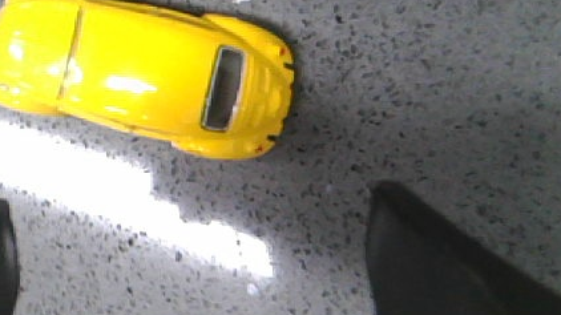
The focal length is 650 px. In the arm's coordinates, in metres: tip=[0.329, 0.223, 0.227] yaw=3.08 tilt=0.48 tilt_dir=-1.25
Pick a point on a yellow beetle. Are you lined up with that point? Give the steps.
Yellow beetle: at (200, 84)
Spot straight below the gripper: (264, 179)
Offset right in the image ≈ -0.015 m
Offset up in the image ≈ 0.032 m
Image right, in the arm's axes = (cos(yaw), sin(yaw)) = (cos(3.08), sin(3.08)) = (-0.998, 0.062)
Image up, in the arm's axes = (-sin(yaw), cos(yaw)) = (-0.062, -0.998)
Move = offset right × image right + offset up × image up = -0.015 × (-0.998, 0.062) + 0.032 × (-0.062, -0.998) = (0.013, -0.033) m
New position = tip + move = (0.329, 0.223) + (0.013, -0.033) = (0.342, 0.190) m
Length of the move = √(0.013² + (-0.033)²) = 0.035 m
Lined up (within 0.02 m)? 0.035 ≥ 0.02, so no
